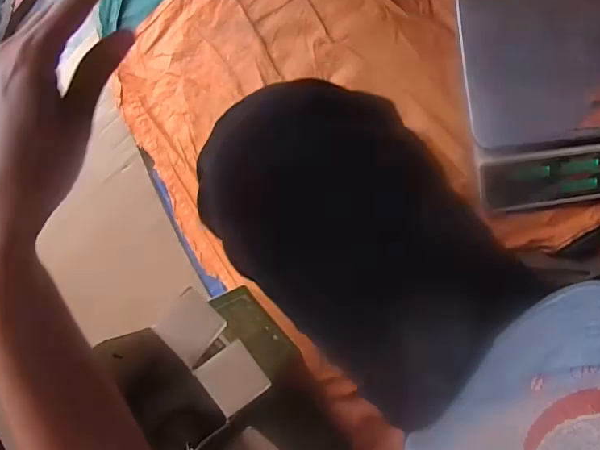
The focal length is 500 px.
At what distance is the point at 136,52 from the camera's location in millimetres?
850

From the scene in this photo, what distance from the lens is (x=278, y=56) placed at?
773mm

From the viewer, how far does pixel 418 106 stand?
706 mm

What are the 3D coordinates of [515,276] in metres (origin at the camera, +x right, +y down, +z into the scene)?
(0.214, 0.054, 0.465)

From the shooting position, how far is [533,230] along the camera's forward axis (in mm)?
649

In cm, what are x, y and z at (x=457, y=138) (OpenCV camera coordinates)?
(22.5, -12.5, 68.4)

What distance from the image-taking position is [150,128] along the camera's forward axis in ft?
2.78

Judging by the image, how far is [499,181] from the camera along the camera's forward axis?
621 millimetres

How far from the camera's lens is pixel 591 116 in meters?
0.54

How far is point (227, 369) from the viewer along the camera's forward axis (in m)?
0.55

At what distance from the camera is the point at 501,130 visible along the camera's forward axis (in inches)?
23.15
